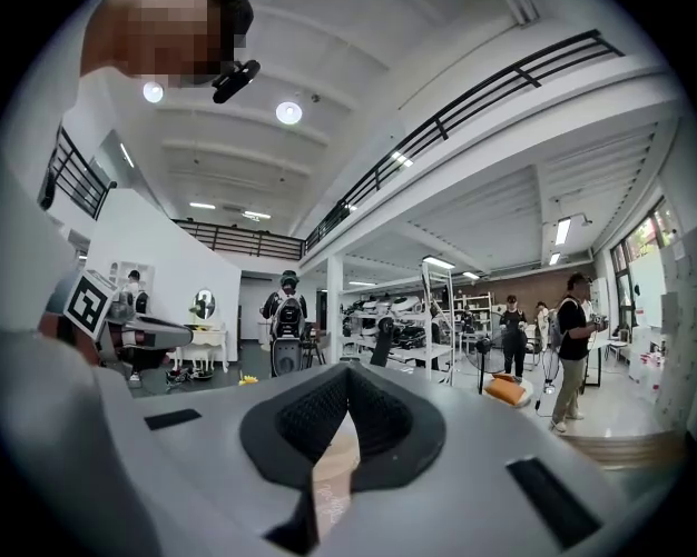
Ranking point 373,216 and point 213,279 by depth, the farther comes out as point 213,279.
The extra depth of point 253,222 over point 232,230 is 2.49 metres.
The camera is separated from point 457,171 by 1.24 metres.
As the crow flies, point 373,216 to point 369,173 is 1.06 metres.
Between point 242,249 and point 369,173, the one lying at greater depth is point 242,249.
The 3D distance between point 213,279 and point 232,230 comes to 2.08 metres.
